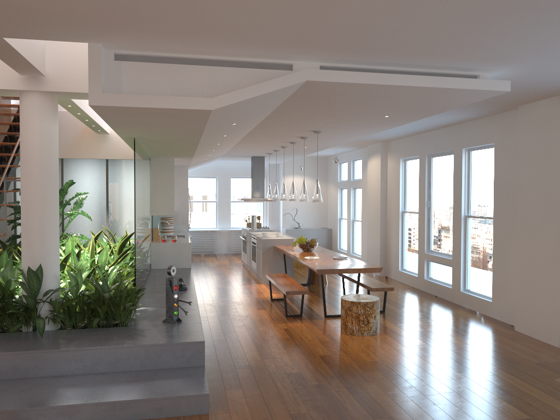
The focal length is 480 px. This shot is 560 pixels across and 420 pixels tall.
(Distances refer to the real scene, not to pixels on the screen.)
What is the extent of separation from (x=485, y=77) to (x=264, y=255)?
548 centimetres

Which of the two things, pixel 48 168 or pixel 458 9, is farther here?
pixel 48 168

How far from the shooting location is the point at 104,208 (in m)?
8.73

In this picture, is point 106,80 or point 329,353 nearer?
point 106,80

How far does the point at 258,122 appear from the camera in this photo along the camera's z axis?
588 centimetres

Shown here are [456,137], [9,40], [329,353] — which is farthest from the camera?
[456,137]

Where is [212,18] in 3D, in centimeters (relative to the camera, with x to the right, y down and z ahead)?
(-41, -117, 297)

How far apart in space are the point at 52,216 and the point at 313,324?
10.8 feet

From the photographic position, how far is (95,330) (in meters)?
4.50

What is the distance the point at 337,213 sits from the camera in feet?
42.2

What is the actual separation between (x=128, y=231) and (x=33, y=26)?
19.8 ft

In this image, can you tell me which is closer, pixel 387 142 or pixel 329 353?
pixel 329 353

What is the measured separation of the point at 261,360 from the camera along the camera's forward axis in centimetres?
478

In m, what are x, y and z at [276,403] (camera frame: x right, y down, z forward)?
(-0.03, 1.51, 3.80)

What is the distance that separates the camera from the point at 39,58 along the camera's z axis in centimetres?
423

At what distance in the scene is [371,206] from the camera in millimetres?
10233

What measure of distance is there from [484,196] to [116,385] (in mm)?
5419

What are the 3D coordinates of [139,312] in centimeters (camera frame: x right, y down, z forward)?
(-150, 110, 519)

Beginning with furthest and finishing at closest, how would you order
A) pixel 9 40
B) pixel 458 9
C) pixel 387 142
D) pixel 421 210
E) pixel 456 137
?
pixel 387 142 → pixel 421 210 → pixel 456 137 → pixel 9 40 → pixel 458 9

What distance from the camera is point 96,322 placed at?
4.50 metres

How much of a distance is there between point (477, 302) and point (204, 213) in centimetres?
842

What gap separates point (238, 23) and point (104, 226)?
6.56 m

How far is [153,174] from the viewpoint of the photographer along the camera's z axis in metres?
8.24
